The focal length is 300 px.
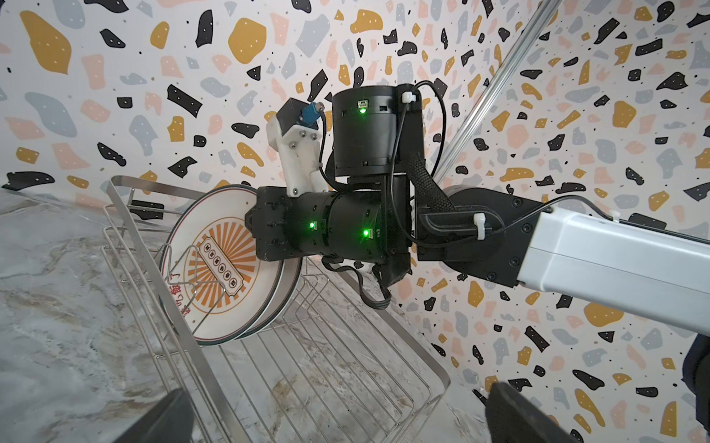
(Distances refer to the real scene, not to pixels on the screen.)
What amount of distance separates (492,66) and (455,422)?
83.3 centimetres

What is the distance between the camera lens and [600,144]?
743 millimetres

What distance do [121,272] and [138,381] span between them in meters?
0.161

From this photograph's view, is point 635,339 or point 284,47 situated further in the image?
point 635,339

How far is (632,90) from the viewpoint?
73.3 cm

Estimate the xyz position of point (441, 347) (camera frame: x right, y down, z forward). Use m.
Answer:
(0.235, 0.325, 0.828)

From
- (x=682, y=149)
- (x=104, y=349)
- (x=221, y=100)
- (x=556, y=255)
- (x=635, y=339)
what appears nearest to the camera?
(x=556, y=255)

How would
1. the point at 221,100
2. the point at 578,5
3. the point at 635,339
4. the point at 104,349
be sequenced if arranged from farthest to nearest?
the point at 578,5 → the point at 635,339 → the point at 221,100 → the point at 104,349

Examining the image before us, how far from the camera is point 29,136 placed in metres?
0.390

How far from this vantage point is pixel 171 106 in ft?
1.556

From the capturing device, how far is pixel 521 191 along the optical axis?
81.8cm

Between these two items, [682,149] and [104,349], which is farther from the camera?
[682,149]

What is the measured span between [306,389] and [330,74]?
52.9cm

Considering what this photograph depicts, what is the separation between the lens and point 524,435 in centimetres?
7.5

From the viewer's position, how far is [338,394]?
42.0cm

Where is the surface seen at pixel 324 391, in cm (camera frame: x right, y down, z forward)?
(-4.4, 22.6, 41.5)

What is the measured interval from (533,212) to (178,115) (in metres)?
0.520

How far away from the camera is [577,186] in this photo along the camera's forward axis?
0.749 metres

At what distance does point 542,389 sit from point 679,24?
0.804 metres

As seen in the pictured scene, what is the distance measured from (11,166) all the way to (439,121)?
2.843 ft

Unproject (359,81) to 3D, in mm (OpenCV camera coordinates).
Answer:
(6, -276, 653)

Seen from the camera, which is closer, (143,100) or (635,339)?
(143,100)

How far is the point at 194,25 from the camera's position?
1.457 ft
